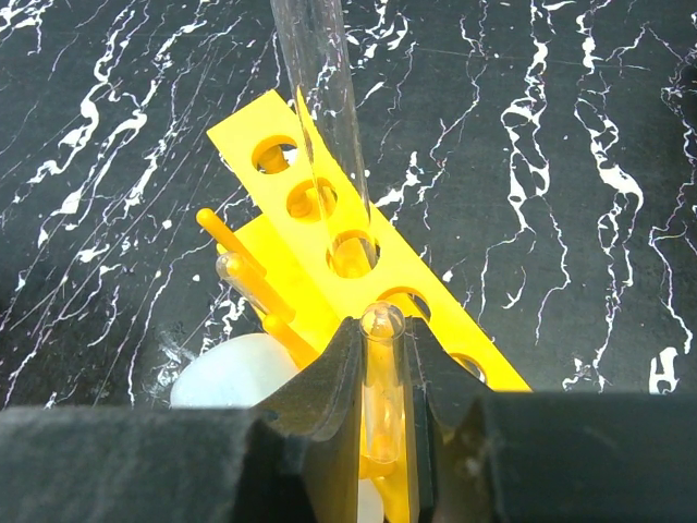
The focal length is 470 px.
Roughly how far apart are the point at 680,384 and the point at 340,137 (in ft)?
0.69

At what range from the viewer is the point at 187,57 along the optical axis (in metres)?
0.39

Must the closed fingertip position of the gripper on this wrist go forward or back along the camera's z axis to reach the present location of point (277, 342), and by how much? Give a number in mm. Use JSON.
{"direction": "forward", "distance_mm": 86}

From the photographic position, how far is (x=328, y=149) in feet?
0.47

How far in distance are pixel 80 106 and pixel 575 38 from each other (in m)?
0.38

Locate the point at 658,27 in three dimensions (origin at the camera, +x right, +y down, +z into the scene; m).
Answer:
(0.220, -0.166, 0.315)

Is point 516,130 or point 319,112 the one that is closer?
point 319,112

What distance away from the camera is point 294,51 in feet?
0.42

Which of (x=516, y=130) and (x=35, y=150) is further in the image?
(x=35, y=150)

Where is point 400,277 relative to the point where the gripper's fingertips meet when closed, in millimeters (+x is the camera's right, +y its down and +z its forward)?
(14, -13, 29)

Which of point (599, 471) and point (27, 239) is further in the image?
point (27, 239)

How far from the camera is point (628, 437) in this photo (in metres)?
0.03

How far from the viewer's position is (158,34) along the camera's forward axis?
412 mm

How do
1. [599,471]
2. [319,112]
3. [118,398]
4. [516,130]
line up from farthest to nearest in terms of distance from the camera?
1. [516,130]
2. [118,398]
3. [319,112]
4. [599,471]

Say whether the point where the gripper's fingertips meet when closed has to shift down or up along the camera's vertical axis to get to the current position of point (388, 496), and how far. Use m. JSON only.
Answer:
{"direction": "down", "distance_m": 0.077}

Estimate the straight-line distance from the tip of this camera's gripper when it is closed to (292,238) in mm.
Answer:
61

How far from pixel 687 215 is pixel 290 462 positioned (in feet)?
0.96

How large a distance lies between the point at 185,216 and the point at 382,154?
138mm

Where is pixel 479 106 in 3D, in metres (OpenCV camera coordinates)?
(0.090, -0.106, 0.316)

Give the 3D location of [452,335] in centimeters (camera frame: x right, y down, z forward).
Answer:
(3.7, 2.6, 16.4)

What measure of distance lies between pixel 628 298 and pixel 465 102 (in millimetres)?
166

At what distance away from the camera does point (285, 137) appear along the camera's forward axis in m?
0.22

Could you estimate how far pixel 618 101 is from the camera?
296 mm

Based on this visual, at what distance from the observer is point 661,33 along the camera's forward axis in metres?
0.31

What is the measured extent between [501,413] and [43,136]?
17.38 inches

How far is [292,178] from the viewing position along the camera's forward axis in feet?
0.68

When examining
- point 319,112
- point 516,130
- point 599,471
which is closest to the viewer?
point 599,471
